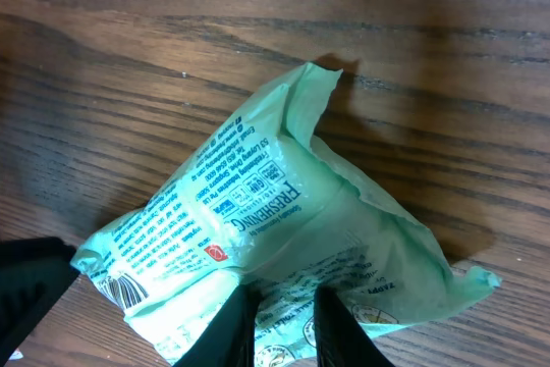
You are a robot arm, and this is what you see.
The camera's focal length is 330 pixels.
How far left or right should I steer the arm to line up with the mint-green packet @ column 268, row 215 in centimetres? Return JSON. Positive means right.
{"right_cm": -0.6}
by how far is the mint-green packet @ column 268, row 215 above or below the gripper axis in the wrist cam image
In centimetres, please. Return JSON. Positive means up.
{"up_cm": 3.3}
